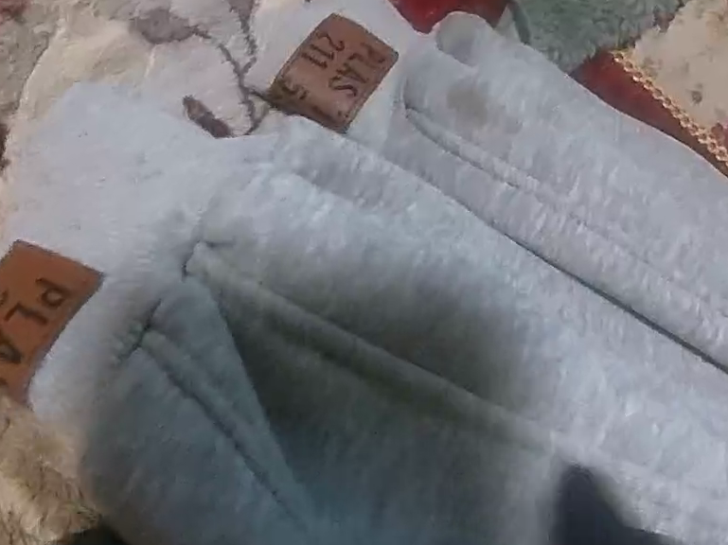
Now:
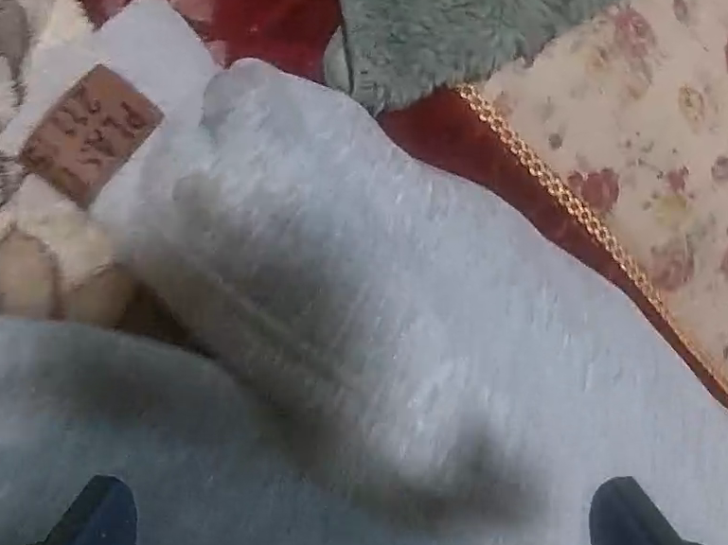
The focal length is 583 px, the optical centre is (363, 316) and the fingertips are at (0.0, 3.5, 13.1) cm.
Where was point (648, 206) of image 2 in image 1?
out of view
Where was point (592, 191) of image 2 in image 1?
out of view
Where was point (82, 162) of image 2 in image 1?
[336, 89]
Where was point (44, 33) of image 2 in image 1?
out of view
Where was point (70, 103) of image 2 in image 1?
[316, 42]
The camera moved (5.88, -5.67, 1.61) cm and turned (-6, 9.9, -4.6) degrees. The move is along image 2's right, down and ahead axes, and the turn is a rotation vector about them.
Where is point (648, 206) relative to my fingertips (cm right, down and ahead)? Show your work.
Match in image 1: out of view, so can't triangulate
Depth by eye: about 31.3 cm
Right of the camera: about 16.9 cm
Down from the camera: about -6.5 cm
Offset = (right, down, depth) - fingertips = (16.9, -6.5, 31.3) - (0.0, 3.5, 13.1) = (16.9, -10.0, 18.2) cm
Between the fingers? no
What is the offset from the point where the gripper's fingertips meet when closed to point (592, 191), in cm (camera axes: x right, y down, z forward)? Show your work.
Match in image 1: out of view, so can't triangulate
Depth by eye: about 31.3 cm
Right of the camera: about 13.2 cm
Down from the camera: about -7.2 cm
Offset = (right, down, depth) - fingertips = (13.2, -7.2, 31.3) - (0.0, 3.5, 13.1) = (13.2, -10.7, 18.2) cm
Between the fingers? no
